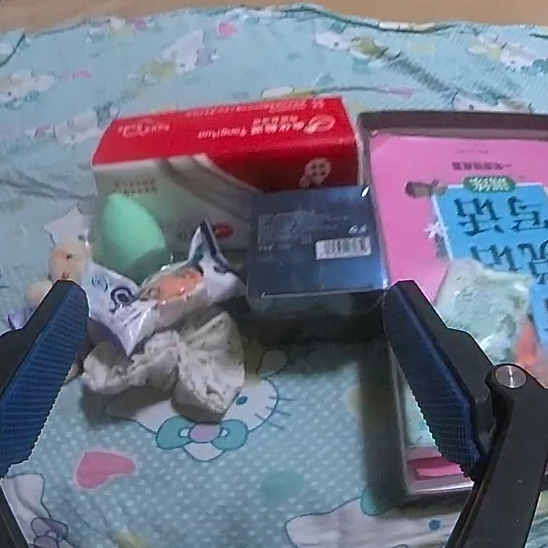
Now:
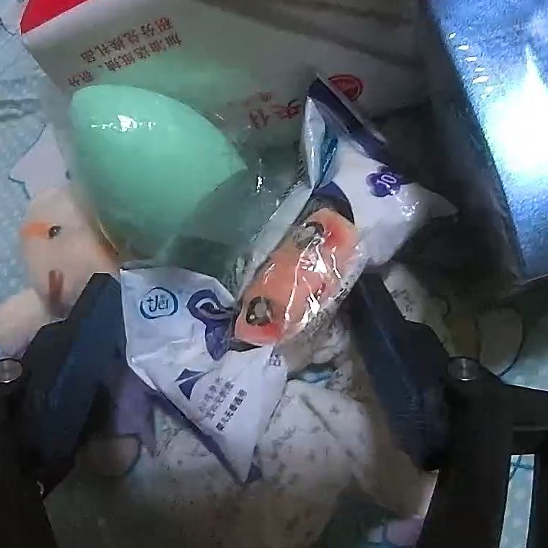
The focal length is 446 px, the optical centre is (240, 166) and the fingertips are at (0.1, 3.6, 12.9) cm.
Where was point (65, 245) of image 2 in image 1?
[74, 263]
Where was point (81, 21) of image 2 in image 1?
[118, 169]
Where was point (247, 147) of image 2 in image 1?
[172, 245]
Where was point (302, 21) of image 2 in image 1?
[208, 197]
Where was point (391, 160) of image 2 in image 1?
[225, 264]
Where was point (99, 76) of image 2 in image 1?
[119, 194]
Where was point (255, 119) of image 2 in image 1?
[180, 235]
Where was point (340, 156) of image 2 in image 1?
[204, 255]
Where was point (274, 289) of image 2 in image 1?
[161, 286]
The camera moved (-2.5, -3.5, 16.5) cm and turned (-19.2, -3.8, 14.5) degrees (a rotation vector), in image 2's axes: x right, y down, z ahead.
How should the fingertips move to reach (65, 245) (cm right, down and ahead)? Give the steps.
In image 1: (74, 263)
Lens distortion: too large to triangulate
Estimated depth: about 12.7 cm
Right of the camera: about -5.3 cm
Down from the camera: about 2.4 cm
From the fingertips = (right, down, depth) - fingertips = (-5.3, 2.4, 12.7) - (0.1, 3.6, 12.9) = (-5.4, -1.2, -0.2) cm
Would the fingertips close on that exact spot? no
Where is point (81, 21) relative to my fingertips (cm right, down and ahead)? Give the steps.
In image 1: (118, 169)
Lens distortion: too large to triangulate
Estimated depth: about 11.0 cm
Right of the camera: about -4.3 cm
Down from the camera: about -3.9 cm
From the fingertips = (right, down, depth) - fingertips = (-4.3, -3.9, 11.0) - (0.1, 3.6, 12.9) = (-4.4, -7.5, -1.9) cm
Would the fingertips close on that exact spot? no
